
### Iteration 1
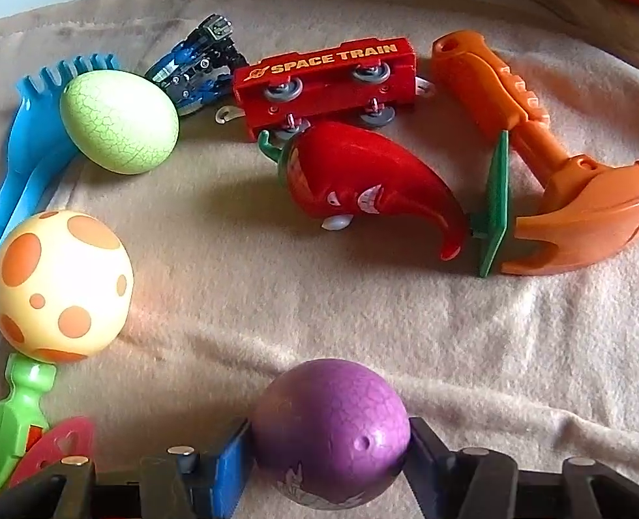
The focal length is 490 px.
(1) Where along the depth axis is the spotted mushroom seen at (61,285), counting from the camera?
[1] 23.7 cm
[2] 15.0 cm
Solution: 2

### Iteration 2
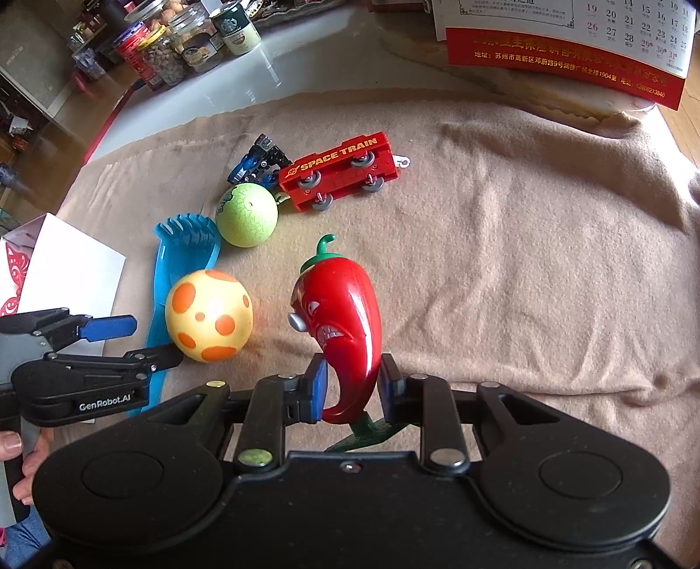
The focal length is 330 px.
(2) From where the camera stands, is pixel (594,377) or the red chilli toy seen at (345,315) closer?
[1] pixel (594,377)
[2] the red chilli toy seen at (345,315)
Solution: 2
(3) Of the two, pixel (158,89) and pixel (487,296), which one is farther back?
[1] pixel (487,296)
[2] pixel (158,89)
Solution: 2
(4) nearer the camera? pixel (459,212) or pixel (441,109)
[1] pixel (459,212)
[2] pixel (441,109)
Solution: 1

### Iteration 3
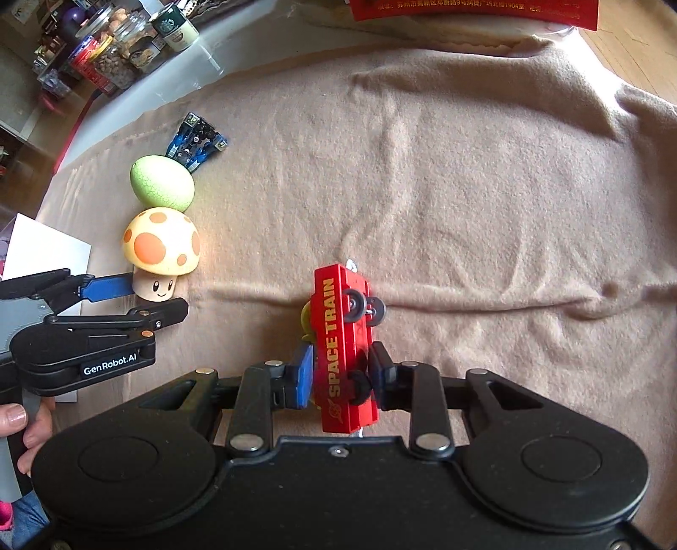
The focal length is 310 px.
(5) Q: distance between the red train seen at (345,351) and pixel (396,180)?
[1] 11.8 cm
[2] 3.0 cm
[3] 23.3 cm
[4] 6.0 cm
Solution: 1
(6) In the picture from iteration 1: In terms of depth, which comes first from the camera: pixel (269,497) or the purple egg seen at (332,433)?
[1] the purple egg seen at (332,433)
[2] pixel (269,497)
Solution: 1

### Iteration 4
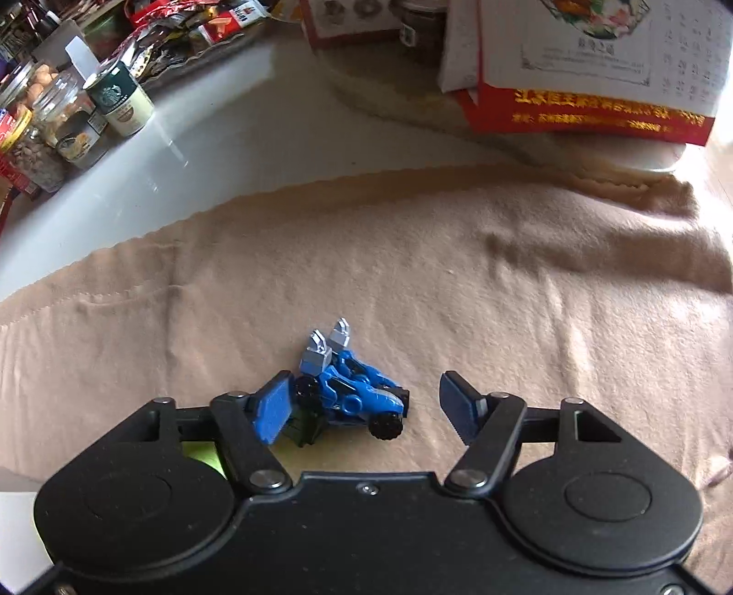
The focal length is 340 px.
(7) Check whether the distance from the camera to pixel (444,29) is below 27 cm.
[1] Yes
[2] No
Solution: 1
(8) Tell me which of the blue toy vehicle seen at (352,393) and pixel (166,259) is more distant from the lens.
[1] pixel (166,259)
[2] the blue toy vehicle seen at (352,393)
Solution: 1
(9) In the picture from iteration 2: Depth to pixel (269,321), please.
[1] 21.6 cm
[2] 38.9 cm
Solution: 1
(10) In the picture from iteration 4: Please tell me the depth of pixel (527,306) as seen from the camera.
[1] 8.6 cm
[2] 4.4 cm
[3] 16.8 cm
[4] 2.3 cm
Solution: 3
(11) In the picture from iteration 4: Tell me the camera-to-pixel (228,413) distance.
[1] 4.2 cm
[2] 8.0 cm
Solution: 2
